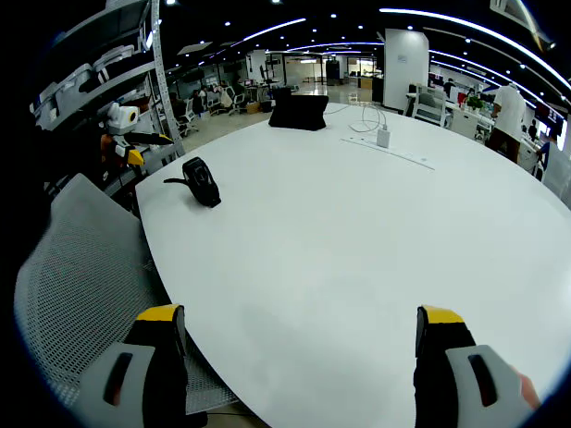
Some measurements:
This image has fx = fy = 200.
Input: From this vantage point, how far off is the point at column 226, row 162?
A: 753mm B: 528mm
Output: B: 528mm
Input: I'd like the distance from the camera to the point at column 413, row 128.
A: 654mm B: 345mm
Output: A: 654mm
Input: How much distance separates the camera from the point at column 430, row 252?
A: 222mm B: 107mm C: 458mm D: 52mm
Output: A: 222mm
